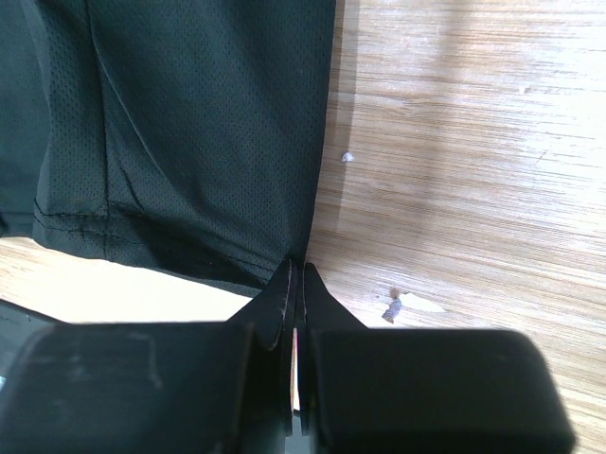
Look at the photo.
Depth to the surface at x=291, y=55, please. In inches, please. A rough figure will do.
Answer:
4 in, roughly.
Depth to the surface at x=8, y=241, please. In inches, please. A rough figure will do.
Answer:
9 in, roughly.
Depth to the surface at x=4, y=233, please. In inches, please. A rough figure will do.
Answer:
8 in, roughly.
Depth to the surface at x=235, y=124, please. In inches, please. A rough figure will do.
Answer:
5 in, roughly.
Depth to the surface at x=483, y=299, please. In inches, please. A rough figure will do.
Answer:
5 in, roughly.
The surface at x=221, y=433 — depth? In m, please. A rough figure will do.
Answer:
Approximately 0.03 m.
